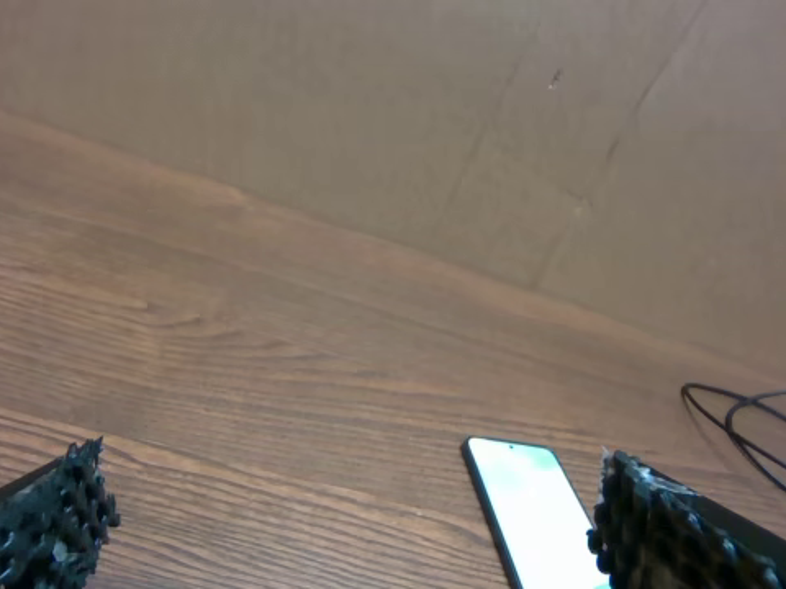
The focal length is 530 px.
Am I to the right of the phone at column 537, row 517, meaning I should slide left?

No

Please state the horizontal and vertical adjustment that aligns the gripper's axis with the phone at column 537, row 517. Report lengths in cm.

Right: 11.4 cm, down: 20.1 cm

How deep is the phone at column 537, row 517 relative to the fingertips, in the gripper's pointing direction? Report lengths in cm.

16.7 cm

